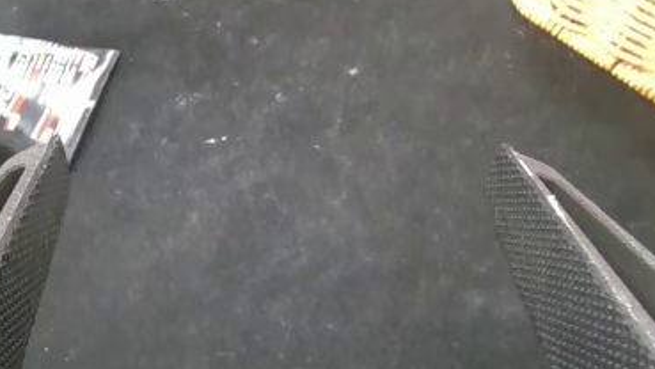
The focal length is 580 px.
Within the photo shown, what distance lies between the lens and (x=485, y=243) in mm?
234

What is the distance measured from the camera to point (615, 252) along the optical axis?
0.321ft

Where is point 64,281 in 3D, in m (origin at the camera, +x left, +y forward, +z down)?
(0.115, 0.239, 0.043)

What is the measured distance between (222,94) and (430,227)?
0.387 ft

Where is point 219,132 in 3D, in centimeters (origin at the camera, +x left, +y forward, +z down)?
(5.2, 27.0, -2.5)

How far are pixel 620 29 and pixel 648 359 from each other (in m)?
0.205

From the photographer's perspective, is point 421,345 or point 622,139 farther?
point 622,139

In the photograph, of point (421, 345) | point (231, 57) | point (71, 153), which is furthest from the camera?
point (231, 57)

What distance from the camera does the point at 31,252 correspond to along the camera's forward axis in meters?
0.099

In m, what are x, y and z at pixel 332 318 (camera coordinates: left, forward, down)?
(-0.001, 0.224, 0.051)

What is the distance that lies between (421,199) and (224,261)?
8.5 centimetres

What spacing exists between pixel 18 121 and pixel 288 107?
0.134 metres

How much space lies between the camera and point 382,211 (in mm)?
244

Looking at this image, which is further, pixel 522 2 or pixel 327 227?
pixel 522 2

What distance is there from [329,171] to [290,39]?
0.080 meters

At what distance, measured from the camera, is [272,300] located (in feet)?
0.750

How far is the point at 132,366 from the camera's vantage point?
0.219 m

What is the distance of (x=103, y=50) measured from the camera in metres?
0.298

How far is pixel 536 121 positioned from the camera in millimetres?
259

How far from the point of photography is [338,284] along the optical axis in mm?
230

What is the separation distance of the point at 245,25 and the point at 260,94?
0.156ft

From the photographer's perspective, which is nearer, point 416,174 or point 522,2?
point 416,174

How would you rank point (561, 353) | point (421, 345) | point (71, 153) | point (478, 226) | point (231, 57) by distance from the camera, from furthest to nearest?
point (231, 57)
point (71, 153)
point (478, 226)
point (421, 345)
point (561, 353)
